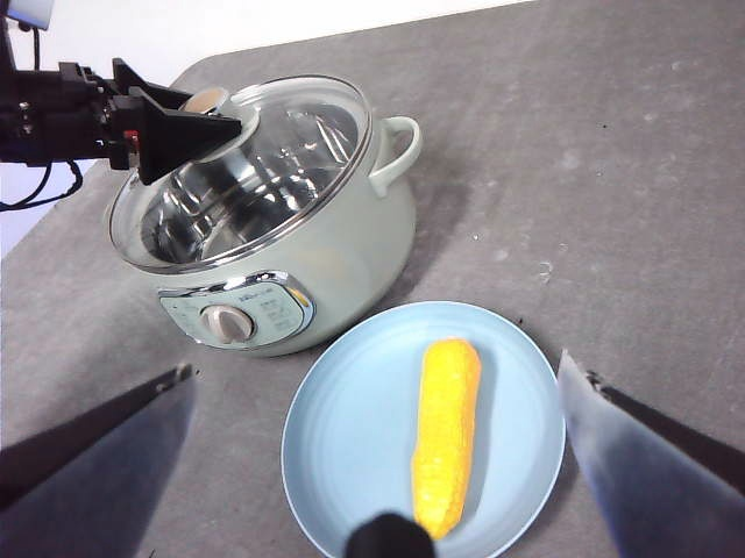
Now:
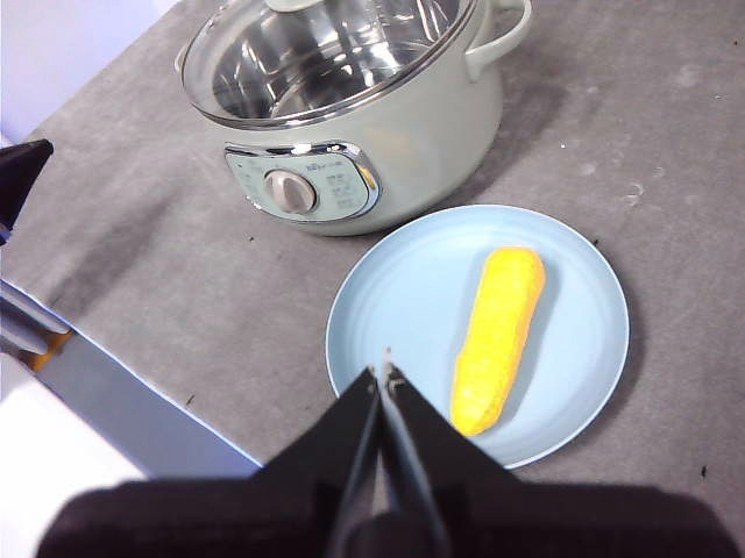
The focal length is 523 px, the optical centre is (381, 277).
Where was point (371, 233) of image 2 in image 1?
[314, 346]
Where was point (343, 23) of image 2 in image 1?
[258, 158]
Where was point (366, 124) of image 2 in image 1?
[292, 250]
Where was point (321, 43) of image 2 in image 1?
[240, 178]
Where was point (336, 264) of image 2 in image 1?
[284, 383]
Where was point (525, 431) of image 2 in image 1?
[490, 523]
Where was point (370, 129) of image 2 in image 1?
[294, 255]
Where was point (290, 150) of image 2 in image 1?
[222, 286]
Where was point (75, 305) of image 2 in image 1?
hidden
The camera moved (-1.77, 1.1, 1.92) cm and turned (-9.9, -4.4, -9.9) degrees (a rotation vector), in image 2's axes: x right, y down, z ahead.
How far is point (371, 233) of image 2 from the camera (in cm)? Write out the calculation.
In image 1: (314, 346)
Lens distortion: small
Without the rotation = (314, 346) rotated by (9.9, 4.4, 9.9) degrees = (352, 247)
Disparity in x = 352 − 371 = -19 px
Pixels from centre = 352 − 381 = -29 px
Depth = (focal length × move right − pixels from centre × move ahead) / disparity = (523 × (-1.77) − (-29) × 1.92) / (-19) = (-925.71 − (-55.68)) / (-19) = -870.03 / (-19) = 45.8 cm
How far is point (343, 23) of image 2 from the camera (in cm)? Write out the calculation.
In image 1: (258, 158)
Lens distortion: small
Without the rotation = (258, 158) rotated by (9.9, 4.4, 9.9) degrees = (325, 44)
Disparity in y = 44 − 23 = 21 px
Pixels from centre = 44 − 277 = -233 px
Depth = (focal length × move down − pixels from centre × move ahead) / disparity = (523 × 1.1 − (-233) × 1.92) / 21 = (575.3 − (-447.36)) / 21 = 1022.66 / 21 = 48.7 cm
